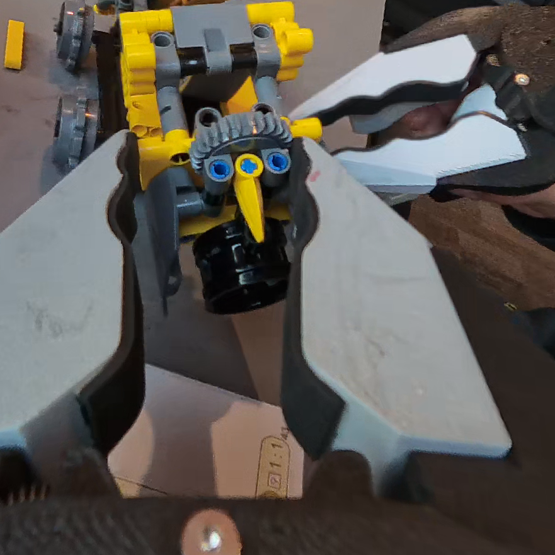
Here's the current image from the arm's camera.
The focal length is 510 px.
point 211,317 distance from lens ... 8.3in.
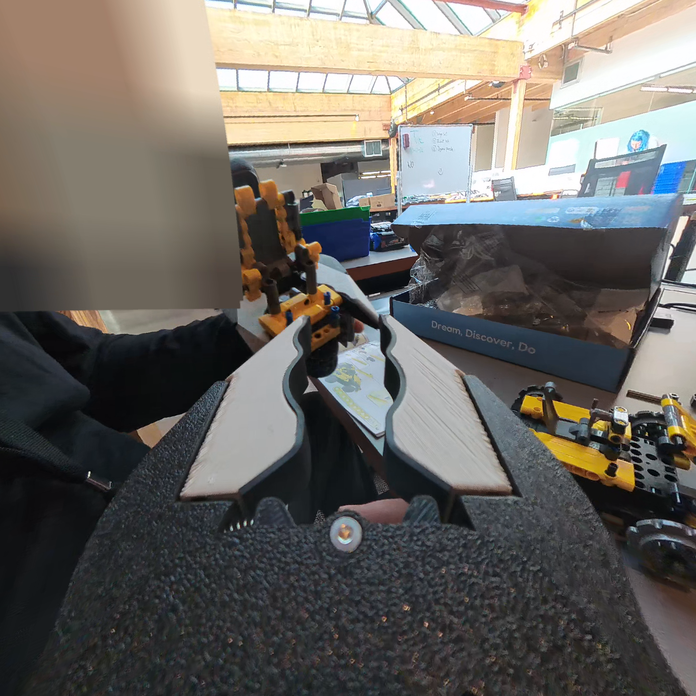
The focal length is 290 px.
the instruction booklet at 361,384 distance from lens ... 15.0in.
